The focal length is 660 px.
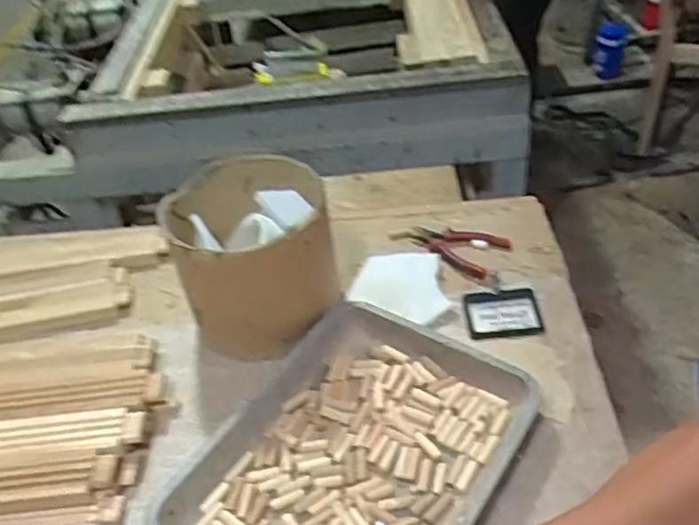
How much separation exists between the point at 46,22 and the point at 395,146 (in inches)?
40.50

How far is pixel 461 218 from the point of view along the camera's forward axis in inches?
41.22

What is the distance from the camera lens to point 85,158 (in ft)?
4.537

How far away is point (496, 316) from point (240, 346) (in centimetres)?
34.6

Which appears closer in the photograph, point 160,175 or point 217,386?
point 217,386

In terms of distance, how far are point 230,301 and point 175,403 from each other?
159 mm

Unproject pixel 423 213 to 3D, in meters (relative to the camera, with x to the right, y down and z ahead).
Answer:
(0.122, -0.081, 1.084)

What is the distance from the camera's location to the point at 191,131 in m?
1.343

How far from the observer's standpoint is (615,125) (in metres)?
2.533

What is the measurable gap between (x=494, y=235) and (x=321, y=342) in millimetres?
332

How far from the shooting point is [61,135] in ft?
4.698

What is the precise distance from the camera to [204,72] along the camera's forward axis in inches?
82.48

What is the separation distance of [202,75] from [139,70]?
0.604 meters

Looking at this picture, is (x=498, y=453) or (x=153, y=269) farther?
(x=153, y=269)

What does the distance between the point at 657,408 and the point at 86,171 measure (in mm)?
1450

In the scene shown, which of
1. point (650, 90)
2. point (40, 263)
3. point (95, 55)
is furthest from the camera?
point (650, 90)

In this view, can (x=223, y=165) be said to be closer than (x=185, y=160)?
Yes

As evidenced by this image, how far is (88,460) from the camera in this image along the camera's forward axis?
28.90 inches

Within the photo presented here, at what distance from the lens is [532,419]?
73.4 centimetres

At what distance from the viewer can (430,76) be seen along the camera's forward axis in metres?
1.300

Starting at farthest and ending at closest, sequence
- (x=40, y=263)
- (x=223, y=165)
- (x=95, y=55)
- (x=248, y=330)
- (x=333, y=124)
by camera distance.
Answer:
(x=95, y=55) > (x=333, y=124) > (x=40, y=263) > (x=223, y=165) > (x=248, y=330)

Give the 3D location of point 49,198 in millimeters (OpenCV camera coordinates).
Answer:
(-660, -141, 1442)

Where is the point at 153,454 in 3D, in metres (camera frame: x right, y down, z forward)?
(-0.235, 0.230, 0.787)
